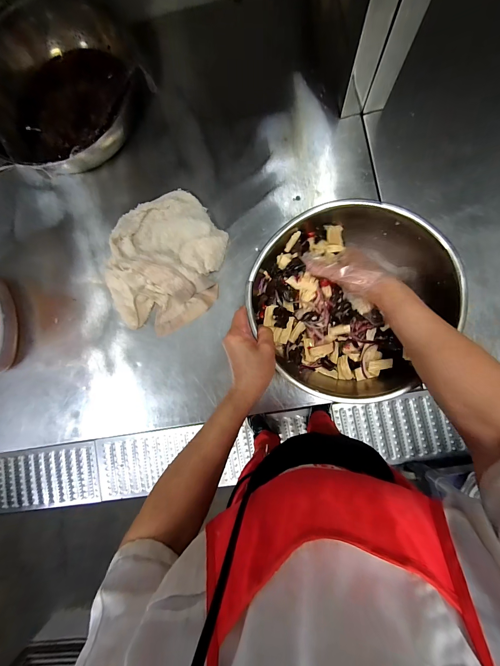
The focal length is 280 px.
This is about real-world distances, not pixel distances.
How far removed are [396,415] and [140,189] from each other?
1.205 m

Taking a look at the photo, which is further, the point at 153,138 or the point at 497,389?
the point at 153,138

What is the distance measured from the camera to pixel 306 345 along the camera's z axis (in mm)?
445

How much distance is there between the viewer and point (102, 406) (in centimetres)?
50.9

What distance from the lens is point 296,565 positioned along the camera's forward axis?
0.670 ft

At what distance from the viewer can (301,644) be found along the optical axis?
6.43 inches

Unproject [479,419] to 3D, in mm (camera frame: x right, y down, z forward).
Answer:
(219, 83, 265)

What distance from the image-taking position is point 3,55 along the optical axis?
0.466 meters

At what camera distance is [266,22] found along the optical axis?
521 mm

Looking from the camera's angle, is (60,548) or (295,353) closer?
(295,353)

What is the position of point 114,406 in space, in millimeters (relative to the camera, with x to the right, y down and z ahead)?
(-248, 135, 510)

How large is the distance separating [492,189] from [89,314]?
2.404 ft

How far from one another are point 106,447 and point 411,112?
1488 mm

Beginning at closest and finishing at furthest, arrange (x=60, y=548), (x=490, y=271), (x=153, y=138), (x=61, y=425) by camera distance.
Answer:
(x=490, y=271)
(x=61, y=425)
(x=153, y=138)
(x=60, y=548)

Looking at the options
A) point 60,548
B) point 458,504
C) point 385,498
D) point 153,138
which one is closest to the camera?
point 385,498

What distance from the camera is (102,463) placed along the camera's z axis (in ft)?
4.065

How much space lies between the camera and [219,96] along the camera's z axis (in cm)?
52.0

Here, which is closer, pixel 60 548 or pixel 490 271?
pixel 490 271

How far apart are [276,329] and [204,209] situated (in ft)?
0.847

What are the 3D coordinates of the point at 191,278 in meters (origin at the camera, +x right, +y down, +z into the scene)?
(-0.099, -0.093, 0.472)

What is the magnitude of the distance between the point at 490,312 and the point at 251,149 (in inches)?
19.57

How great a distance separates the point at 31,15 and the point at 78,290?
0.426 metres

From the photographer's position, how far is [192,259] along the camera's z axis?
471 millimetres
